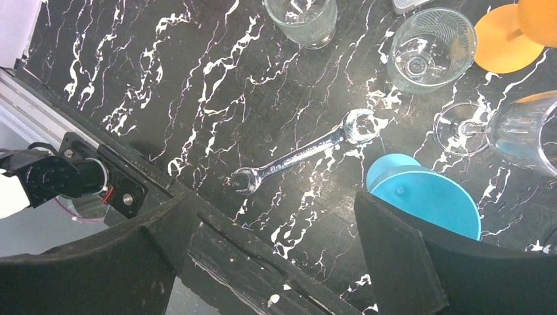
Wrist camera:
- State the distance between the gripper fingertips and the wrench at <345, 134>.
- Approx. 10.0 inches
